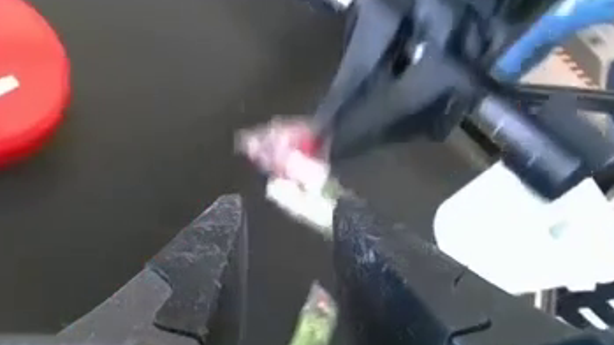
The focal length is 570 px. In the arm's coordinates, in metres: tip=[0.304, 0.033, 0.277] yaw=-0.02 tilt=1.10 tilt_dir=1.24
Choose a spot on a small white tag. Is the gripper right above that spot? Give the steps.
Small white tag: pixel (2, 85)
Spot straight below the gripper: below the picture
Gap right in the picture ≈ -0.053 m
Gap up in the picture ≈ 0.209 m
Picture right, in the arm's axes = (cos(yaw), sin(yaw)) = (cos(-0.02), sin(-0.02)) = (1.000, -0.020)
Picture up, in the arm's axes = (-sin(yaw), cos(yaw)) = (0.020, 1.000)
Move = gap right · picture right + gap up · picture up = -0.053 · (1.000, -0.020) + 0.209 · (0.020, 1.000) = (-0.049, 0.210) m
New position = tip + move = (0.304, 0.033) + (-0.049, 0.210) = (0.255, 0.243) m
Length of the move = √((-0.049)² + 0.210²) = 0.216 m
Lined up (within 0.02 m)? 0.216 ≥ 0.02, so no
